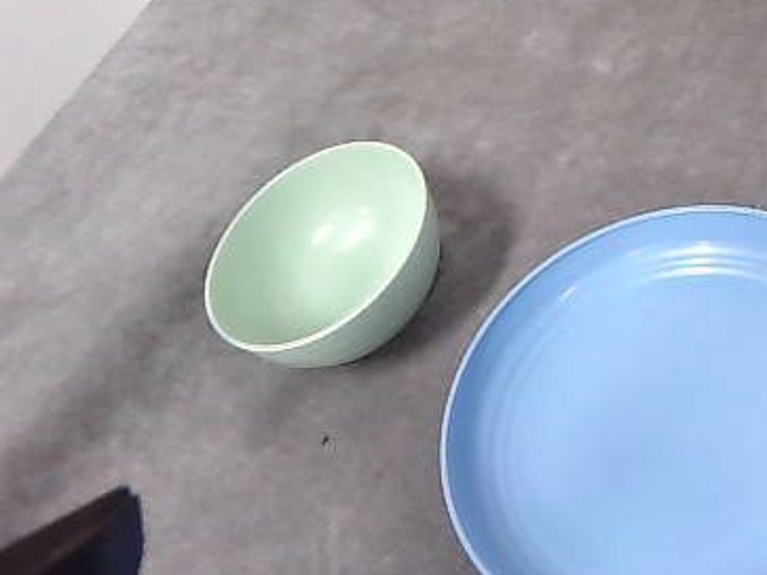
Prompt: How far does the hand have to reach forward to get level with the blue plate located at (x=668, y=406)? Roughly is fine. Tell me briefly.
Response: Still 26 centimetres.

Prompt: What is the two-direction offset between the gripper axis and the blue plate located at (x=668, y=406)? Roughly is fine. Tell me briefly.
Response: Move the gripper 8 centimetres right and 12 centimetres down.

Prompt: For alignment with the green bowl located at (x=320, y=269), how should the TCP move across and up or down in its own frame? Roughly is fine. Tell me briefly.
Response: Go 10 centimetres left and 12 centimetres down.

